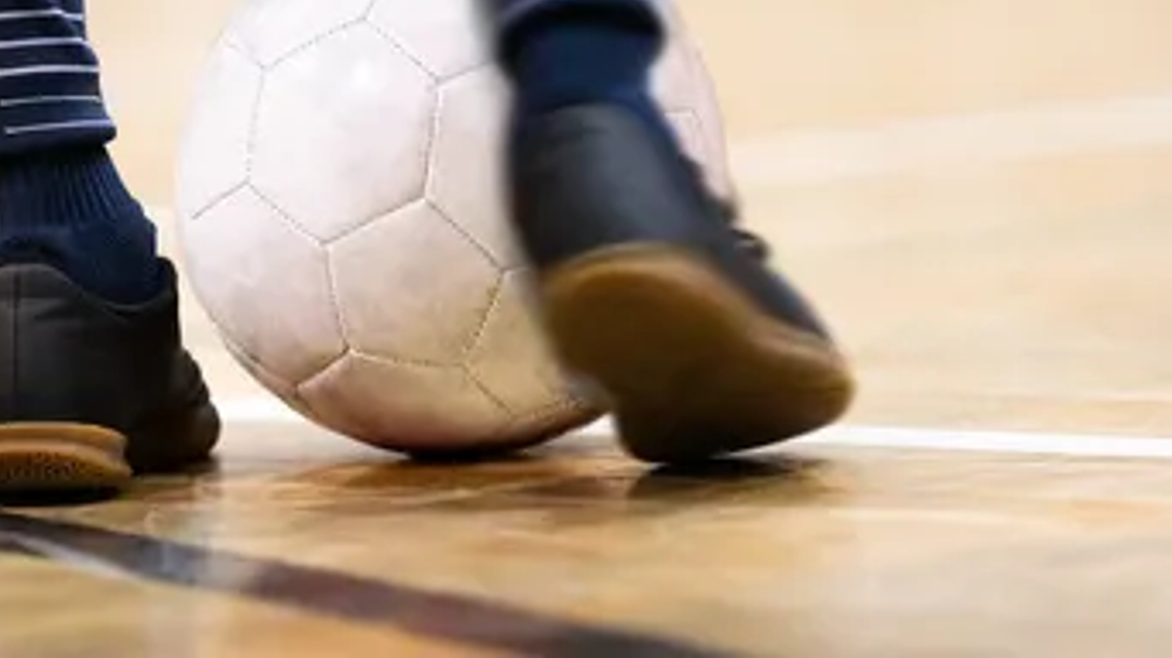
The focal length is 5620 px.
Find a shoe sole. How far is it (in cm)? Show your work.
Position in the image: (687, 354)
Opposite edges: (543, 289), (834, 419)
Size in pixels = sqrt((834 - 543)^2 + (419 - 289)^2) = 319 px
Physical size: about 11.0 cm
Distance = focal length * physical size / size in pixels = 5620 * 11.0 / 319 = 193.8 cm
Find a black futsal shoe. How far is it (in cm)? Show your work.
Position in the image: (666, 293)
Opposite edges: (526, 121), (779, 440)
Size in pixels = sqrt((779 - 526)^2 + (440 - 121)^2) = 407 px
Physical size: about 14.0 cm
Distance = focal length * physical size / size in pixels = 5620 * 14.0 / 407 = 193.3 cm
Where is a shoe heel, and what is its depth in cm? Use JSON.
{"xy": [35, 460], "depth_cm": 209.3}
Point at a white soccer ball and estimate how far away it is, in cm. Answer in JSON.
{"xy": [382, 197], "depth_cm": 220.3}
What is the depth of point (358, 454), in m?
2.237
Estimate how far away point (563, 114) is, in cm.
195.1
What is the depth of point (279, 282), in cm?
222.3
